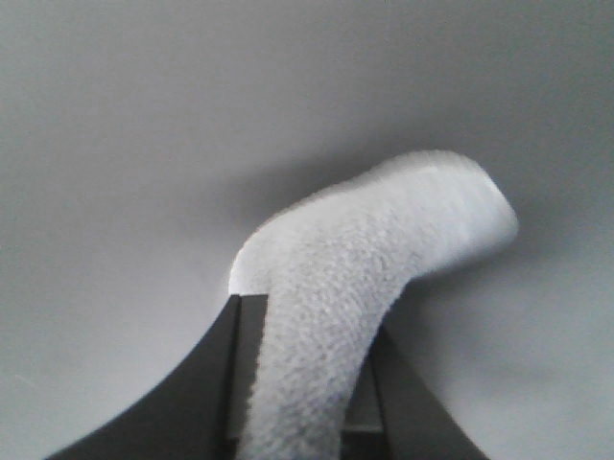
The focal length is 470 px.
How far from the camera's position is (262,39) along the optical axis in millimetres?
235

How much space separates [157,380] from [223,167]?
0.351 ft

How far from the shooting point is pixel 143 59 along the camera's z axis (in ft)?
0.786

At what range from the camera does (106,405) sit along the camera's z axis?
9.11 inches

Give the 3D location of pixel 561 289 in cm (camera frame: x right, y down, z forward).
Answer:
(12.0, 3.6, 21.7)

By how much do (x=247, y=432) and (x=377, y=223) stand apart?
0.069m

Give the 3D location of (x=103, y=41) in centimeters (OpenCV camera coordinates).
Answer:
(-9.8, -8.5, 24.1)

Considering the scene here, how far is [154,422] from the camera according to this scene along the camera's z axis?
6.8 centimetres

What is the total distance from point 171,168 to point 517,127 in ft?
0.544

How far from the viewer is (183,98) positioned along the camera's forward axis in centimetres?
23.7

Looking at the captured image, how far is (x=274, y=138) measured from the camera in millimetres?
230

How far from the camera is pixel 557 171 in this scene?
0.219 meters

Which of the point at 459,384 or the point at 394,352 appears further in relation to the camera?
the point at 459,384

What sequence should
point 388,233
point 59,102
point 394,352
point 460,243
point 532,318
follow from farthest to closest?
point 59,102 > point 532,318 > point 460,243 > point 388,233 > point 394,352

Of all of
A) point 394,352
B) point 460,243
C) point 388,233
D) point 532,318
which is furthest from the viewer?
point 532,318

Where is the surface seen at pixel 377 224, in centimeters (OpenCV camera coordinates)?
(2.2, 0.4, 12.8)

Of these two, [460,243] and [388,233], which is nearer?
[388,233]

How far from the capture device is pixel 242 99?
0.234 metres

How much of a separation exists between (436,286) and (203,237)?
0.113m

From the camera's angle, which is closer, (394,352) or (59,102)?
(394,352)

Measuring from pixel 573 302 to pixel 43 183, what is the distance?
0.258 metres

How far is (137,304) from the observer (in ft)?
0.762

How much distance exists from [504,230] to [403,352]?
0.073 metres
